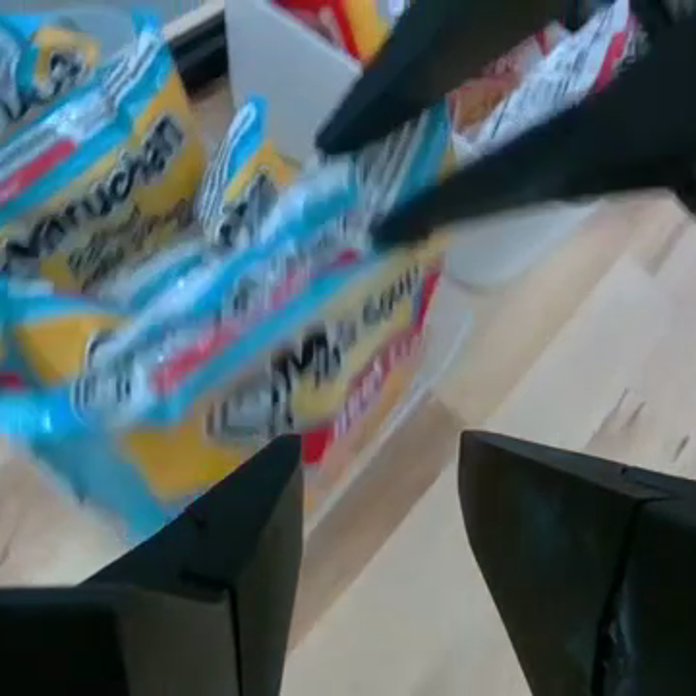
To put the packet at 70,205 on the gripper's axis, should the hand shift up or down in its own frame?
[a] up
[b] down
[a] up

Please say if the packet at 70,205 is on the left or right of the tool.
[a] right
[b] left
[b] left

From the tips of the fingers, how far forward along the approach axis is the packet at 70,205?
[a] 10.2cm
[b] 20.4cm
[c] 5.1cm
[a] 10.2cm

